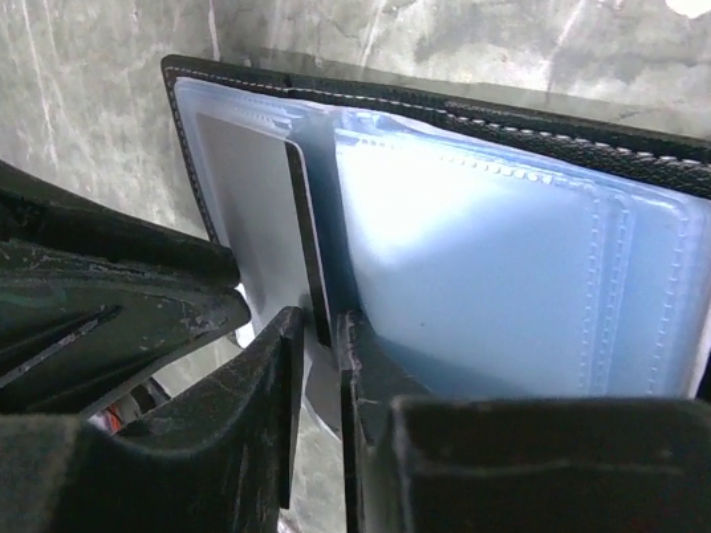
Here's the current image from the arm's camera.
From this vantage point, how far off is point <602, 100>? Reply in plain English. Close to 85 millimetres.
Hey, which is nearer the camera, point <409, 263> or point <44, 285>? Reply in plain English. Point <409, 263> is closer to the camera.
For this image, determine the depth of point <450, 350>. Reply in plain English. 114 millimetres, roughly.
